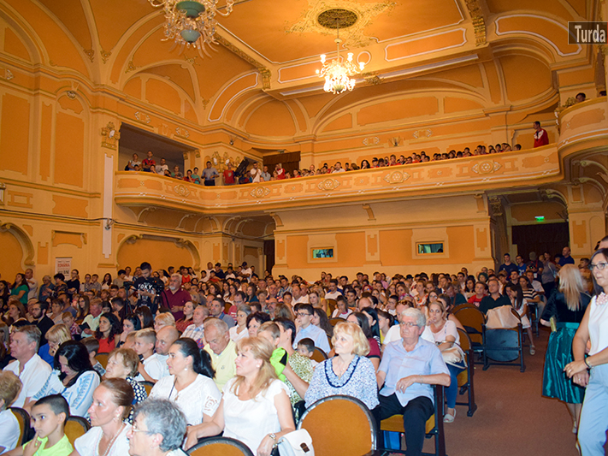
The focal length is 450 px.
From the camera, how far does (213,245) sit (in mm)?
16066

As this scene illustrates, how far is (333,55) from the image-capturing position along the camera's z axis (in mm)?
14850

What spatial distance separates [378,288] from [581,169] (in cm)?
607

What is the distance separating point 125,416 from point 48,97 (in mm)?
11923

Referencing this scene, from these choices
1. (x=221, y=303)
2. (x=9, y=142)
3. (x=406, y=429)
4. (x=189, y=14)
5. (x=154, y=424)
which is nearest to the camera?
(x=154, y=424)

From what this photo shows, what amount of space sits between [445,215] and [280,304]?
9.73m

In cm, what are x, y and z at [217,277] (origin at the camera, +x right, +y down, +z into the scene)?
(-254, 146, 1329)

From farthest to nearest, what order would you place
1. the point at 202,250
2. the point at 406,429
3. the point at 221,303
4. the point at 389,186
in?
the point at 202,250
the point at 389,186
the point at 221,303
the point at 406,429

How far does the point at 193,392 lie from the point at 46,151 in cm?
1125

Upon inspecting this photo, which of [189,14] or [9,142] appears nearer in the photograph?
[189,14]

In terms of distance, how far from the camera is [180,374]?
296cm

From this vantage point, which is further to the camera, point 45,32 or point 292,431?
point 45,32

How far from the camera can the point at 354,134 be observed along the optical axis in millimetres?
17293

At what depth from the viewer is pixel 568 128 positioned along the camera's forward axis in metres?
9.52

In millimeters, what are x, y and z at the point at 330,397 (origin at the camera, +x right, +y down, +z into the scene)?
(150, 955, 2534)

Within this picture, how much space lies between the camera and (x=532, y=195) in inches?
528

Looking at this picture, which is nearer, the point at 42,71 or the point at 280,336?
the point at 280,336

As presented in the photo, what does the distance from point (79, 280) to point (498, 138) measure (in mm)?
13299

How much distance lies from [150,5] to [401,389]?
13.1 meters

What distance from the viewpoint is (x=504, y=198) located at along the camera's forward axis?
538 inches

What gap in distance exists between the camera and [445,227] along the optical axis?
1358 centimetres

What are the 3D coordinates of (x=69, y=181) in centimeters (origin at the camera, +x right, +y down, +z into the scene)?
(-643, -127, 1242)

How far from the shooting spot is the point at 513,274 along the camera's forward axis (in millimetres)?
8218
